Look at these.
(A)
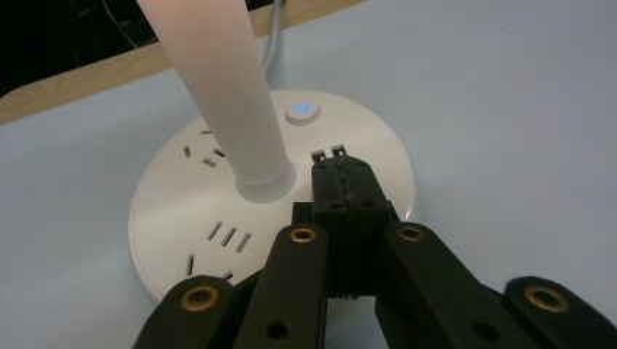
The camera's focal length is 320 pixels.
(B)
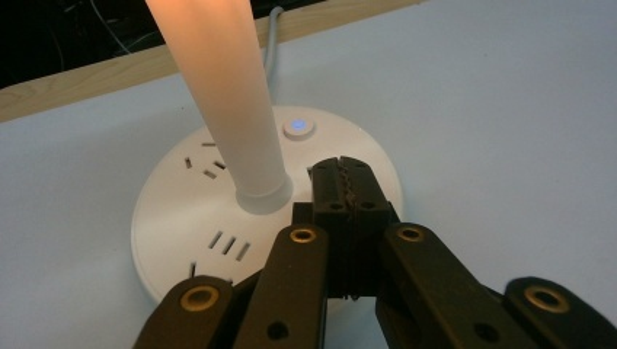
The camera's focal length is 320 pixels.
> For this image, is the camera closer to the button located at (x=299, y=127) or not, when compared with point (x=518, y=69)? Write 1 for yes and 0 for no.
1
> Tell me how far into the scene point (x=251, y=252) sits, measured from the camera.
118 mm
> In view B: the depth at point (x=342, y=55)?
250 mm
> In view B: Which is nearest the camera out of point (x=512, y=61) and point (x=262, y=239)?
point (x=262, y=239)
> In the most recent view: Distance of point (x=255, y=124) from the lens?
98 mm
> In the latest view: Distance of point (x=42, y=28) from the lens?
1052 mm
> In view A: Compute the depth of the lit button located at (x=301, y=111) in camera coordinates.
146 mm
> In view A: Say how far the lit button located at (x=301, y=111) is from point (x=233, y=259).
73 mm
